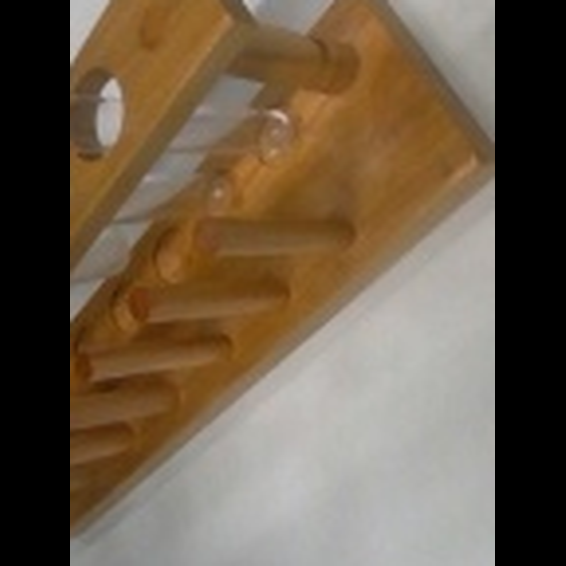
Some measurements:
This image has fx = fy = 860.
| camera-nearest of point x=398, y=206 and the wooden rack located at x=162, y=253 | Point x=398, y=206. |
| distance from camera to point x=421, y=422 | 254 mm. |
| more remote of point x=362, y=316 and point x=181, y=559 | Point x=181, y=559. |
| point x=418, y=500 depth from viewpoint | 254 mm. |
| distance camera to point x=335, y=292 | 256 mm. |
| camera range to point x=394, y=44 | 242 mm. |
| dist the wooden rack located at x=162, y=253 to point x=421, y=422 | 109 mm. |
